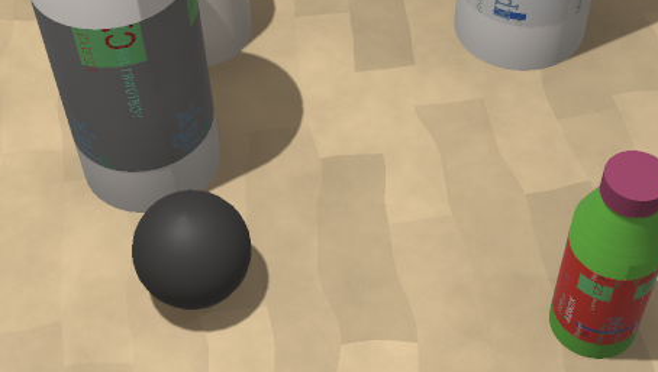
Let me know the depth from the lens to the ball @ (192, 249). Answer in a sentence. I'd say 578 millimetres.
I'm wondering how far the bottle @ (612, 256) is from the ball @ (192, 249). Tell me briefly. 212 millimetres
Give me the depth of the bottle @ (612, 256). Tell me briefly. 532 millimetres.
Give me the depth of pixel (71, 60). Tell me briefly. Around 571 millimetres.
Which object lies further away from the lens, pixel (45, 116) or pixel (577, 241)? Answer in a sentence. Pixel (45, 116) lies farther out.
